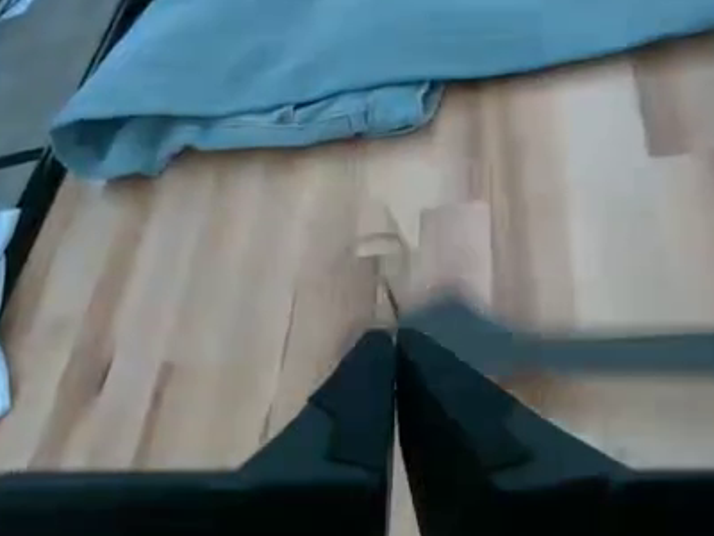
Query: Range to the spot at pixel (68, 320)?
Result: 45.9 cm from the camera.
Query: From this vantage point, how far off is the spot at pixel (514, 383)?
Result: Its depth is about 30.5 cm.
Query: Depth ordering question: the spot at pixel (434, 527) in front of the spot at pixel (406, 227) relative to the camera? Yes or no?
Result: Yes.
